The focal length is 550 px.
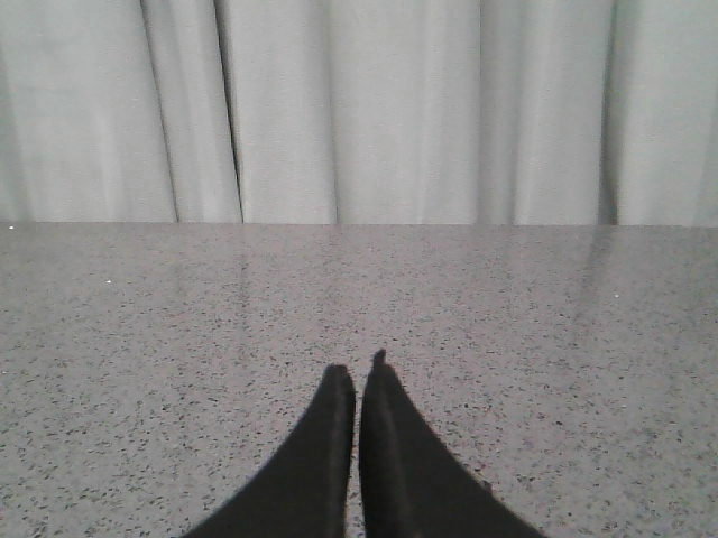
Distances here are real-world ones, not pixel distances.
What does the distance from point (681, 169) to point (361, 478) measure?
0.607 metres

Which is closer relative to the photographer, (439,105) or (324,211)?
(439,105)

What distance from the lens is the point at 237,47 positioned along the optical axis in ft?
1.818

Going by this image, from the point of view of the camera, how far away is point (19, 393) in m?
0.306

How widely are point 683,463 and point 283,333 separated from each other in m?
0.233

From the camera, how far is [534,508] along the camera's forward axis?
8.88 inches

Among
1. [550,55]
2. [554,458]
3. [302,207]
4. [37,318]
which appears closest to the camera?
[554,458]

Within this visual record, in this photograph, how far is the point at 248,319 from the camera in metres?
0.389

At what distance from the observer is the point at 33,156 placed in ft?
1.996

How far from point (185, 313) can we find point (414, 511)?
1.181ft

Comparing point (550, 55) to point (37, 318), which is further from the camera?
point (550, 55)

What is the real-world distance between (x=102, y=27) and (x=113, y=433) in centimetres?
43.6

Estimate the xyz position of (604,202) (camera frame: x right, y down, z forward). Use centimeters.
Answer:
(27.6, -5.0, 62.8)

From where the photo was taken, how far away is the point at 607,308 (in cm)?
40.7

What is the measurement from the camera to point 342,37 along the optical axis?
1.945ft

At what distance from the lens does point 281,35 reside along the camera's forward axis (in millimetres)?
549

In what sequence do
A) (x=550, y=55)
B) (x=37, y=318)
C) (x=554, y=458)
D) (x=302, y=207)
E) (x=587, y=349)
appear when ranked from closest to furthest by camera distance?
(x=554, y=458)
(x=587, y=349)
(x=37, y=318)
(x=550, y=55)
(x=302, y=207)

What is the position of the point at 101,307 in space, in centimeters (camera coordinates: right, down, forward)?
(-19.1, 4.5, 41.2)

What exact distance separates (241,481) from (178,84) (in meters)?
0.451

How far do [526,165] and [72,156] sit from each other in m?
0.489

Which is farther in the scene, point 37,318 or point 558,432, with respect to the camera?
point 37,318

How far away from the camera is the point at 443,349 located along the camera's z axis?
34.9 centimetres

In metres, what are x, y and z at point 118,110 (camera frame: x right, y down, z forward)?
(-0.250, -0.141, 0.578)
